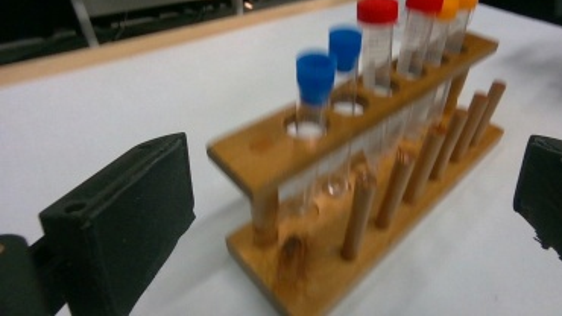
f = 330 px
Operator: If the robot picked up the blue cap at pixel 316,64 and carried it over to the wooden rack at pixel 284,248, would it move up or down in the image?
Robot: Down
Operator: Is the width of the blue cap at pixel 316,64 small enough for fingers that open to 3 cm?
Robot: Yes
